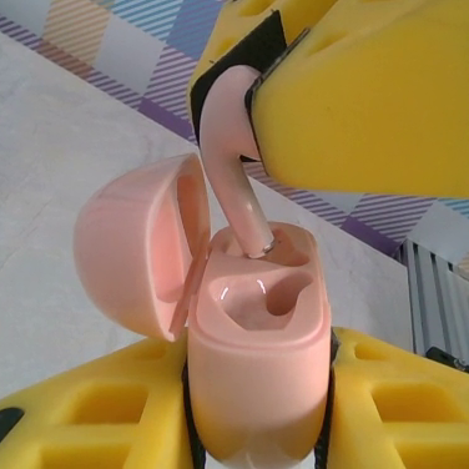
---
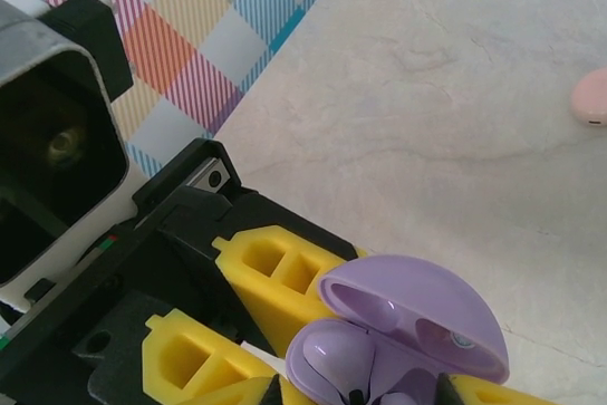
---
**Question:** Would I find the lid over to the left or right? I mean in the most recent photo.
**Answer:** right

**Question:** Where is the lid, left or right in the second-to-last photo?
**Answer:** left

